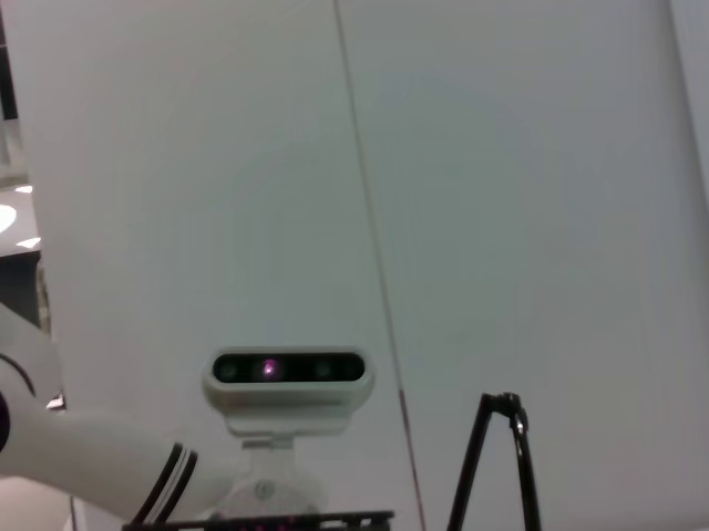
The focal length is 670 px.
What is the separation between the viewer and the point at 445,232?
815mm

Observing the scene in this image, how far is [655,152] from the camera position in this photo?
81.9 cm

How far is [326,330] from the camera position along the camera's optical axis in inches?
31.89

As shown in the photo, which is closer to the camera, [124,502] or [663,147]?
[124,502]

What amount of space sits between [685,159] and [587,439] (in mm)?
360

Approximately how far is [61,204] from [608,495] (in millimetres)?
740

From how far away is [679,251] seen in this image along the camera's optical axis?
2.708 ft

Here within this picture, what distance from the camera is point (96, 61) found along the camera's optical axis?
80.3 cm

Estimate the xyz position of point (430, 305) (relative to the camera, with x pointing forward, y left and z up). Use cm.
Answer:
(81.6, -8.3, -4.7)

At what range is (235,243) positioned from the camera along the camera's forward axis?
31.76 inches

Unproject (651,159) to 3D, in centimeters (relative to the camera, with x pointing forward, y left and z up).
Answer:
(81.9, -35.1, 13.0)

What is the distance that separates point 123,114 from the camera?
80.4 centimetres

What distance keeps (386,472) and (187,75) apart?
531 mm

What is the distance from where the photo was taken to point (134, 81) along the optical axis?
2.635ft

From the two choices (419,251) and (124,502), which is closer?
(124,502)

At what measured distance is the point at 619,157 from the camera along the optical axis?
81.8cm

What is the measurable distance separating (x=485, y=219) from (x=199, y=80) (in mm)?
381

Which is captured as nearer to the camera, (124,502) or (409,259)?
(124,502)

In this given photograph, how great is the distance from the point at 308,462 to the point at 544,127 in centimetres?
49.4

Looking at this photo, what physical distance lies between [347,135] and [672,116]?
39.3cm

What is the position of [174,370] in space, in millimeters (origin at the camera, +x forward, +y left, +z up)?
(798, 222, -122)
